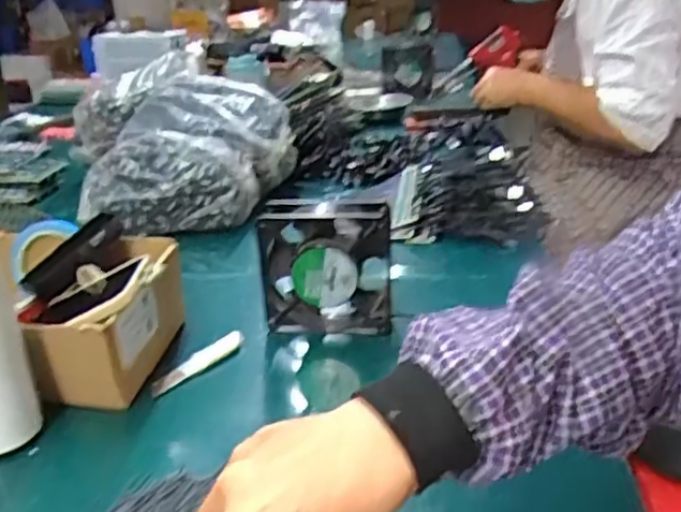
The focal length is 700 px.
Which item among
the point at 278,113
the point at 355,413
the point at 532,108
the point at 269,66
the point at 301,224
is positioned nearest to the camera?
the point at 355,413

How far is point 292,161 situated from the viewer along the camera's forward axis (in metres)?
1.050

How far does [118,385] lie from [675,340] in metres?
0.391

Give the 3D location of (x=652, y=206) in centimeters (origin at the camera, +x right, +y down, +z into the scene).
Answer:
(49.9, -7.8, 119.3)

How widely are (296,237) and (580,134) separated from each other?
76.8 centimetres

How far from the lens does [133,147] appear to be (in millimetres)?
874

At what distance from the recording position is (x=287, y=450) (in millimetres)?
334

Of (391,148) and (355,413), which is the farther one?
(391,148)

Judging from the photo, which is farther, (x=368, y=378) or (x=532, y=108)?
(x=532, y=108)

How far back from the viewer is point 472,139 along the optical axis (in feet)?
4.137

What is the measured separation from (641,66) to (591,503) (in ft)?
2.662

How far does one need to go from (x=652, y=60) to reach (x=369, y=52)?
1.412 meters

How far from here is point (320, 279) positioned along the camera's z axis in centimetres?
63.2

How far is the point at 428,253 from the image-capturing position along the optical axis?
0.821 metres

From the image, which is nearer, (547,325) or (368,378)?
(547,325)

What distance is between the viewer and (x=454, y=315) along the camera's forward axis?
0.393 metres

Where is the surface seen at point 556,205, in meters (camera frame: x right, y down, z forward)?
(0.346, -0.080, 1.184)

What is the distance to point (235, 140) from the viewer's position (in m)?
0.964

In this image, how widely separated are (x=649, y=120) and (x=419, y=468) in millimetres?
869

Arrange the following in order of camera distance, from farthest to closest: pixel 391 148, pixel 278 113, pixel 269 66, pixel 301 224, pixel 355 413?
pixel 269 66 → pixel 391 148 → pixel 278 113 → pixel 301 224 → pixel 355 413

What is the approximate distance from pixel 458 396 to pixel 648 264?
127mm

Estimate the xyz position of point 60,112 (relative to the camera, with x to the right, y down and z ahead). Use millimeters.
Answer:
(-629, -324, 1535)

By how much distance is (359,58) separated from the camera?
2.227 meters
